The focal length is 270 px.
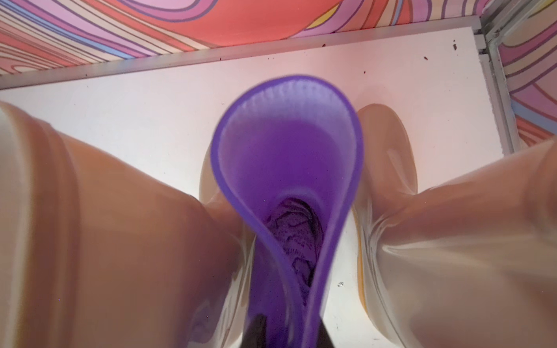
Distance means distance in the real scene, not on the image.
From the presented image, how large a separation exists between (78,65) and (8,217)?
17.78 inches

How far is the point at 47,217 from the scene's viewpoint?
0.084 m

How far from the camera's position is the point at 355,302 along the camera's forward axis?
0.316 meters

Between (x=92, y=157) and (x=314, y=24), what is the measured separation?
1.176ft

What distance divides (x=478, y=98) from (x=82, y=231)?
432 millimetres

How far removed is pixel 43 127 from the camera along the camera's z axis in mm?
96

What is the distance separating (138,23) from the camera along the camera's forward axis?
1.199 feet

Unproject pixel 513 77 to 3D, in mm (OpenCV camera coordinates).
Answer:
(347, -133, 378)

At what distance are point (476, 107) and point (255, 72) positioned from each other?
0.992 feet

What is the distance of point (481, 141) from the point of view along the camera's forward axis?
33.4 centimetres

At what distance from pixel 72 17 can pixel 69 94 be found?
10.3 cm

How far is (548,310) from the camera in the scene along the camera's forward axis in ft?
0.311

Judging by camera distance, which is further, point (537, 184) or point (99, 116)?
point (99, 116)

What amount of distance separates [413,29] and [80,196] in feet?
1.427

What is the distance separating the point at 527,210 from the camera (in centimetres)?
7.8

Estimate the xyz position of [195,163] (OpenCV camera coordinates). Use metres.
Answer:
(-0.113, -0.013, 0.365)

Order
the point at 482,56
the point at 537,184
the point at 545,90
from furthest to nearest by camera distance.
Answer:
the point at 482,56, the point at 545,90, the point at 537,184

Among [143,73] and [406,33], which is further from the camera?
[143,73]

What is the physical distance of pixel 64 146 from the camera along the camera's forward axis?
0.101 m

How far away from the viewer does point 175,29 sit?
1.243 feet

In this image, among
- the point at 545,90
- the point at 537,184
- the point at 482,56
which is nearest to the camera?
the point at 537,184

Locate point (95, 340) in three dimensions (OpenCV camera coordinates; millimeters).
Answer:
(-65, 55, 96)
